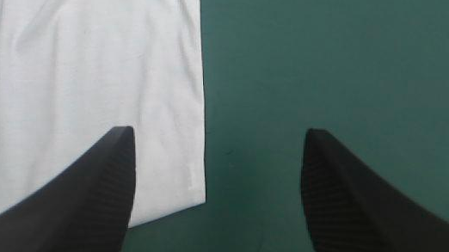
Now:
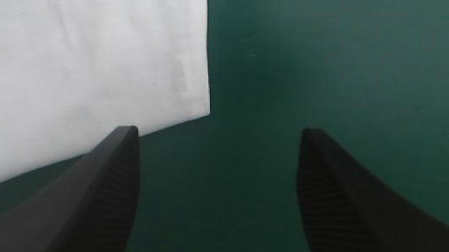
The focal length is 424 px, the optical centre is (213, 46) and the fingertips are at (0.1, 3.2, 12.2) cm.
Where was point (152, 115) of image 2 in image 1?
[171, 201]
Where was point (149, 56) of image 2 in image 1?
[170, 164]
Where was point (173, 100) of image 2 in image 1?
[183, 191]
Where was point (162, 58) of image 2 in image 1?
[178, 165]
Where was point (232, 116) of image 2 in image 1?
[219, 204]
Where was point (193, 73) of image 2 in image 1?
[196, 175]
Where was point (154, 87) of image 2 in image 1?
[172, 183]
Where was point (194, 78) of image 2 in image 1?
[196, 178]
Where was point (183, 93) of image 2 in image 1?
[190, 187]
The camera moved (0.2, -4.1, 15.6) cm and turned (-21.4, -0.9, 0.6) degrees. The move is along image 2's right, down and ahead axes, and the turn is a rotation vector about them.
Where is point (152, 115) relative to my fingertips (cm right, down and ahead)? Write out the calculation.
Same point in image 1: (171, 201)
Lens distortion: small
With the camera's turn undone = (171, 201) rotated by (21.4, 0.9, -0.6) degrees = (181, 37)
Parallax in y = 37 - 115 = -78 px
Pixels from centre = 37 - 46 = -9 px
Depth = (focal length * move down - pixels from centre * move ahead) / parallax = (424 * (-4.1) - (-9) * 15.6) / (-78) = (-1738.4 - (-140.4)) / (-78) = -1598 / (-78) = 20.5 cm
Right of the camera = (x - centre x) * depth / focal length = (152 - 213) * 20.5 / 424 = -2.9 cm
Down from the camera = (y - centre y) * depth / focal length = (115 - 46) * 20.5 / 424 = 3.3 cm
From the fingertips = (right, down, depth) - fingertips = (-2.9, 3.3, 20.5) - (0.1, 3.2, 12.2) = (-3.0, 0.1, 8.3) cm
Would the fingertips close on that exact spot? no
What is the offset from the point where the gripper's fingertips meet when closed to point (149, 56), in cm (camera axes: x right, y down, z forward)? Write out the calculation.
Same point in image 1: (170, 164)
Lens distortion: small
With the camera's turn undone = (170, 164) rotated by (21.4, 0.9, -0.6) degrees = (178, 3)
Parallax in y = 3 - 56 = -53 px
Pixels from centre = 3 - 46 = -43 px
Depth = (focal length * move down - pixels from centre * move ahead) / parallax = (424 * (-4.1) - (-43) * 15.6) / (-53) = (-1738.4 - (-670.8)) / (-53) = -1067.6 / (-53) = 20.1 cm
Right of the camera = (x - centre x) * depth / focal length = (149 - 213) * 20.1 / 424 = -3.0 cm
Down from the camera = (y - centre y) * depth / focal length = (56 - 46) * 20.1 / 424 = 0.5 cm
From the fingertips = (right, down, depth) - fingertips = (-3.0, 0.5, 20.1) - (0.1, 3.2, 12.2) = (-3.1, -2.7, 7.9) cm
Would the fingertips close on that exact spot? no
